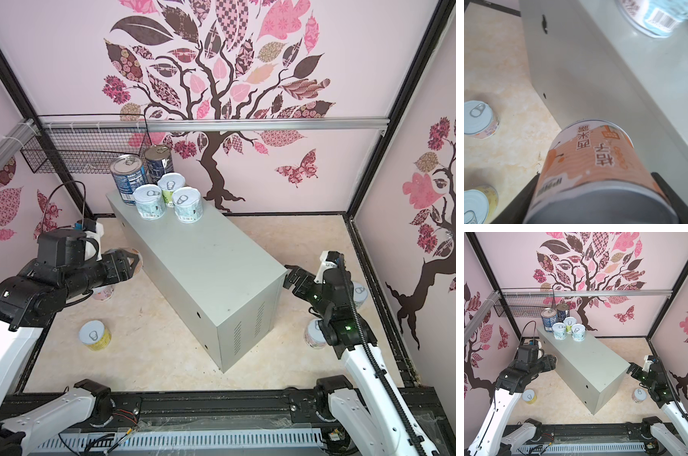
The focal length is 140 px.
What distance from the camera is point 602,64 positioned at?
125 mm

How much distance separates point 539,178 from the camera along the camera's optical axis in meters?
0.077

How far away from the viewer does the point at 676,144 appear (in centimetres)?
10.0

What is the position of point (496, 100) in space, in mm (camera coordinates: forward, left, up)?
(419, 220, 31)

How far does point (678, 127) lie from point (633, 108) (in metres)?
0.039

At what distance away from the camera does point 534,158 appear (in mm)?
394

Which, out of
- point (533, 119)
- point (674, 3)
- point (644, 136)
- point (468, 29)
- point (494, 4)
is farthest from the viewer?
point (494, 4)

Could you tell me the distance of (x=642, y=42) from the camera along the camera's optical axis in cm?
11.4

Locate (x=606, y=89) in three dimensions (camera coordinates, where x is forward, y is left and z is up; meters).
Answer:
(0.140, -0.033, 0.022)

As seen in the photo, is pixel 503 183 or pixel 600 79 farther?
pixel 503 183

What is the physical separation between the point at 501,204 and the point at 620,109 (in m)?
0.368

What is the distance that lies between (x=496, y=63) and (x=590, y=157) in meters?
0.484

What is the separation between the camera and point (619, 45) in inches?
4.20

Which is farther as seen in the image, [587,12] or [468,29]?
[468,29]

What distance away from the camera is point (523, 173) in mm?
380

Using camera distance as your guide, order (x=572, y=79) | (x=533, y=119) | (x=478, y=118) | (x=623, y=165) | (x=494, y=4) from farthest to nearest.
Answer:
1. (x=494, y=4)
2. (x=533, y=119)
3. (x=478, y=118)
4. (x=572, y=79)
5. (x=623, y=165)

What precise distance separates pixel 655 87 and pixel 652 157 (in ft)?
0.233

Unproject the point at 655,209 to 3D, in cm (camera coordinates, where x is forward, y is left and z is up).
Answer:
(5.6, -3.5, -3.9)

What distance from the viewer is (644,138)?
5.05 inches

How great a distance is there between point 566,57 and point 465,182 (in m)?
0.365

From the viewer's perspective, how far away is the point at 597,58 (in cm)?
12.8

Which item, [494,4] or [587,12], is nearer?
[587,12]

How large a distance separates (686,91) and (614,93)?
6.4 cm
